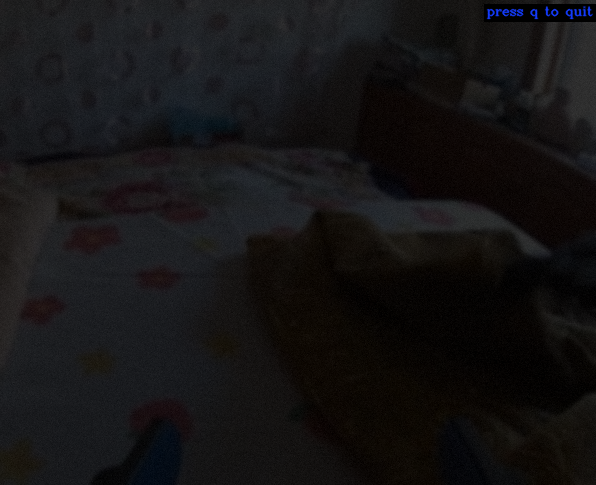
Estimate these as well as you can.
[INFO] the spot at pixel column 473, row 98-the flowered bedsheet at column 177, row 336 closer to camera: The flowered bedsheet at column 177, row 336.
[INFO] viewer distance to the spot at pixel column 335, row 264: 314 mm.
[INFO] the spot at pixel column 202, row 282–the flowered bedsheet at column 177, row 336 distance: 64 mm.
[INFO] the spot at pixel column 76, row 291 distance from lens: 292 mm.
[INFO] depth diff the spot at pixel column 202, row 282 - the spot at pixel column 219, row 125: -1637 mm.
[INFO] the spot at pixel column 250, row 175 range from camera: 1293 mm.
